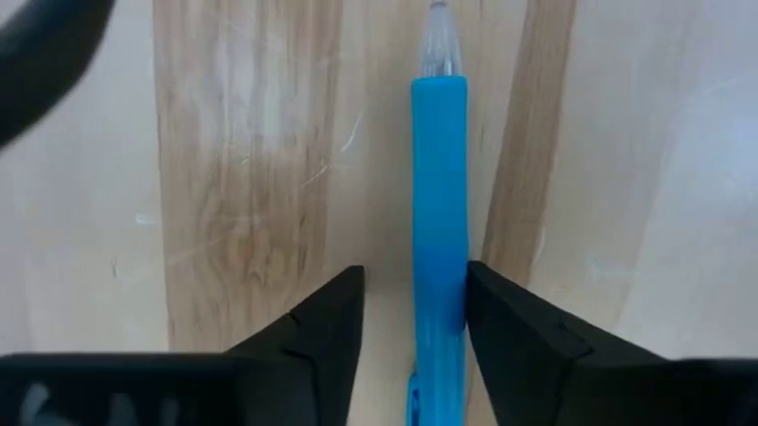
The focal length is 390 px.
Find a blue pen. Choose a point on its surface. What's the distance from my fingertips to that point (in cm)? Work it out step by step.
Where the fingertips would meet: at (417, 284), depth ≈ 11.0 cm
Blue pen: at (441, 213), depth ≈ 8.7 cm
Forward = object depth - fingertip depth = 8.7 - 11.0 = -2.3 cm
Right of the fingertips ≈ 0.3 cm
Down from the fingertips ≈ -2.0 cm
Straight-line distance = √(forward² + right² + down²) = √((-2.3)² + 0.3² + (-2.0)²) = 3.1 cm
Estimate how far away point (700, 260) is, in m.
0.10
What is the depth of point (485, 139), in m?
0.09
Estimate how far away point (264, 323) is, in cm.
11.1
